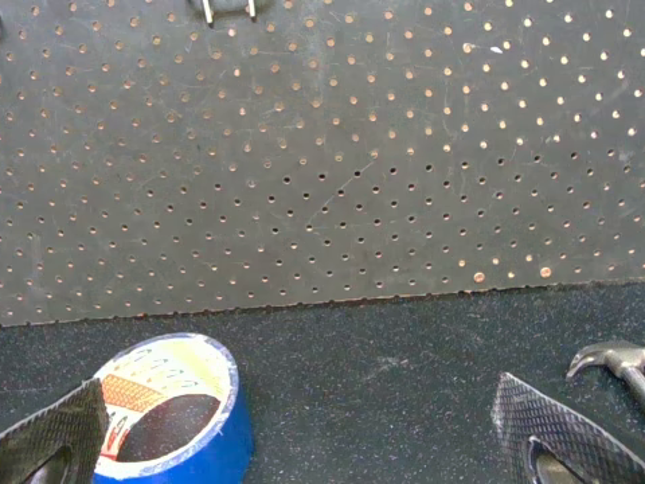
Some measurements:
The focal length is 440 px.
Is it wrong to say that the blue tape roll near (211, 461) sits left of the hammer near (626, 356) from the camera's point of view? no
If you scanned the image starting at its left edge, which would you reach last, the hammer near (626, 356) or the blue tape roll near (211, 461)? the hammer
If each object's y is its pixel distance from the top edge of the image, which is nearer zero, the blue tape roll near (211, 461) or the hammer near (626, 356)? the hammer
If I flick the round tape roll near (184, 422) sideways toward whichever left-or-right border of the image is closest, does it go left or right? left
